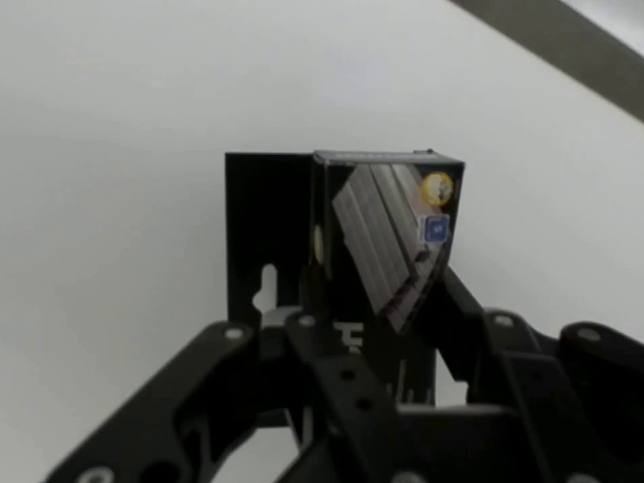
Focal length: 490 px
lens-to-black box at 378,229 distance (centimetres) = 14.5
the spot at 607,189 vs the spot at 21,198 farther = spot at 607,189
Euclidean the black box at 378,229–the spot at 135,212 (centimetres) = 12.0
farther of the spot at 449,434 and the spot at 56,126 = spot at 56,126
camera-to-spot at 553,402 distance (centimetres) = 9.3
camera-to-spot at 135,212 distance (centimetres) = 21.2
